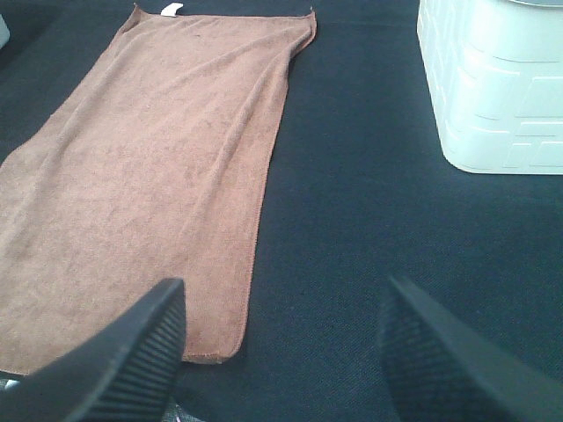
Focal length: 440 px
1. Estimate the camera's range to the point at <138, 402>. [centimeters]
8.5 centimeters.
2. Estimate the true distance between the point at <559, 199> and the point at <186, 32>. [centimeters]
55.9 centimeters.
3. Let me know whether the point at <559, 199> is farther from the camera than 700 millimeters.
No.
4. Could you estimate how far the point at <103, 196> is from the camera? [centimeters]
48.1 centimeters.
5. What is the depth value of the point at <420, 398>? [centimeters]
9.5 centimeters.
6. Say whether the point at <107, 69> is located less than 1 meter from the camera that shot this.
Yes.
